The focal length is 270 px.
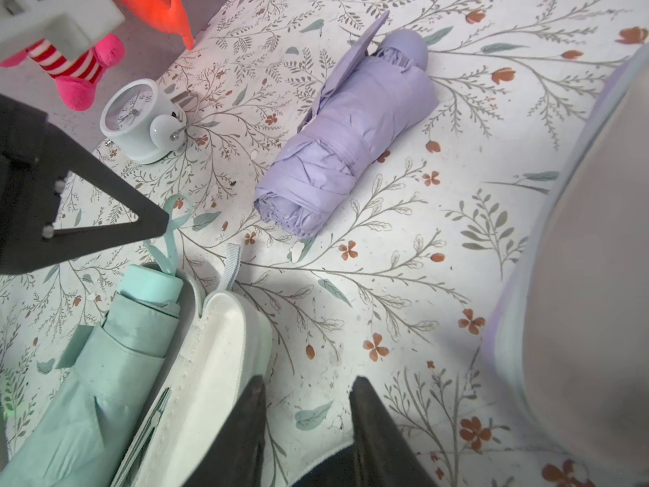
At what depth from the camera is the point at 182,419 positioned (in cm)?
16.5

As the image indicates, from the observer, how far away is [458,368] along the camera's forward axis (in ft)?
0.501

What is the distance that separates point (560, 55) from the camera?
206 millimetres

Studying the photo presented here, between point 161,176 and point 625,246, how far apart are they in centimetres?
38.6

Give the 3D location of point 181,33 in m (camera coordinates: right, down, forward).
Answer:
(-0.215, -0.294, 0.389)

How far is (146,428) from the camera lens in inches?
6.98

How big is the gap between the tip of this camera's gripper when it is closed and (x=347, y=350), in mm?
80

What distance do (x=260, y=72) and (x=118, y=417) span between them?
1.121ft

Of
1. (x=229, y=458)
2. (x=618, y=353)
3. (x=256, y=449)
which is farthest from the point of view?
(x=618, y=353)

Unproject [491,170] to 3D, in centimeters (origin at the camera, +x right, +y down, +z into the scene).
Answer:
(11.1, -4.6, 18.9)

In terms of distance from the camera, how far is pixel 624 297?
0.139 meters

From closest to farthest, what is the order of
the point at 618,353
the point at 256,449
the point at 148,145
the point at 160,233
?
the point at 256,449
the point at 618,353
the point at 160,233
the point at 148,145

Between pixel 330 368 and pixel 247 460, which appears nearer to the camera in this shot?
pixel 247 460

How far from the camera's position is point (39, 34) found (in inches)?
4.49

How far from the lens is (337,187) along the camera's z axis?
0.605ft

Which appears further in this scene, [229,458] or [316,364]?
[316,364]

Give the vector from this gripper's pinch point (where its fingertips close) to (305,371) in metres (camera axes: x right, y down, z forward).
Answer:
(-0.008, 0.028, 0.080)

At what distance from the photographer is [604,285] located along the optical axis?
5.63 inches

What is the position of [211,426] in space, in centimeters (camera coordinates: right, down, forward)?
(-6.7, 10.1, 15.8)

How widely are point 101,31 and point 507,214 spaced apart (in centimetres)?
24.2

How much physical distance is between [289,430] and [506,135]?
23.1 centimetres

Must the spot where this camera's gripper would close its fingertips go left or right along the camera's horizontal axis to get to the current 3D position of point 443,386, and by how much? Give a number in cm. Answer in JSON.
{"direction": "right", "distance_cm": 6.9}

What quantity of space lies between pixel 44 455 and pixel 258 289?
6.18 inches

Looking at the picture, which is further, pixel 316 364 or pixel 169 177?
pixel 169 177

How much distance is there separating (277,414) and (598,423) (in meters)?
0.156

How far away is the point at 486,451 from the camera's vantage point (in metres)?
0.137

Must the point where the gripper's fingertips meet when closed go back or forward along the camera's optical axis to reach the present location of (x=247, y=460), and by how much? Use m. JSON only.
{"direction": "back", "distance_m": 0.026}
